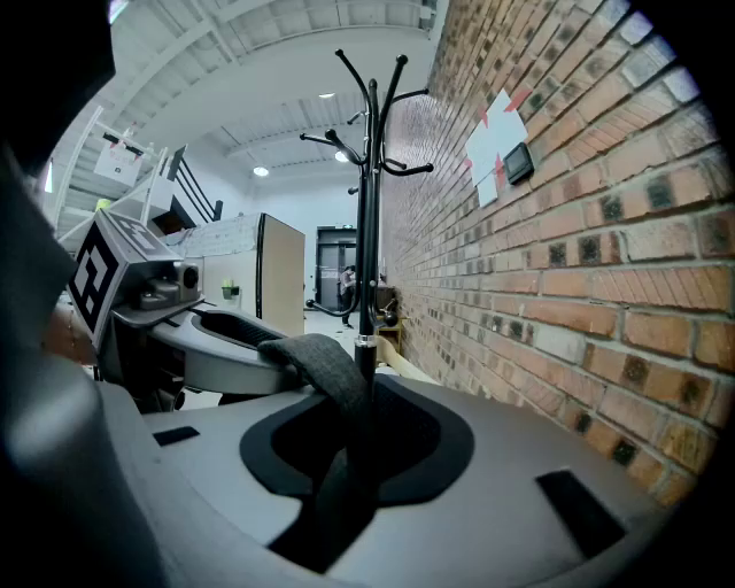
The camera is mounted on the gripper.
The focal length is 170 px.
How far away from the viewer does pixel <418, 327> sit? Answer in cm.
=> approx. 124.5 cm
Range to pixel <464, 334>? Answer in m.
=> approx. 0.620 m
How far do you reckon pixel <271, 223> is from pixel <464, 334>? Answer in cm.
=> approx. 183.1 cm
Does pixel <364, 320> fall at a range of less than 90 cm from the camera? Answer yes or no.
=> yes
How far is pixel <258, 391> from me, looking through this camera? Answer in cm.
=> approx. 8.1 cm
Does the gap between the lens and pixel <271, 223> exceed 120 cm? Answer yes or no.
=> yes
